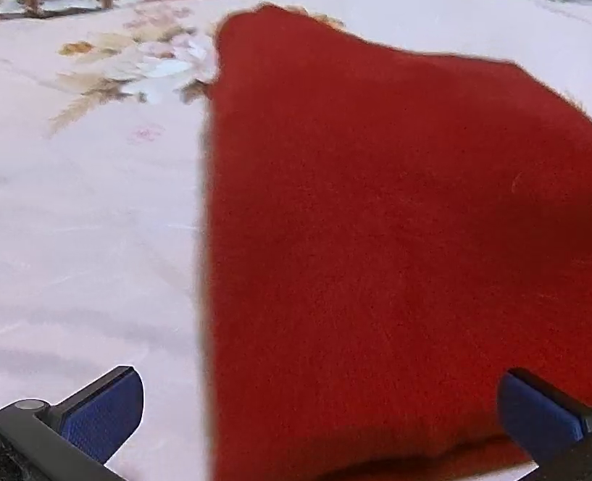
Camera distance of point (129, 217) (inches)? 11.5
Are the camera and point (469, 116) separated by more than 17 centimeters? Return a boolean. True
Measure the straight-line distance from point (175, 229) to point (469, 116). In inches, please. 6.5
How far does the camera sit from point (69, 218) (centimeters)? 29.4
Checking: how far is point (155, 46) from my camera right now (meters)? 0.433
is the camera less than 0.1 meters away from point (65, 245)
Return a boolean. False
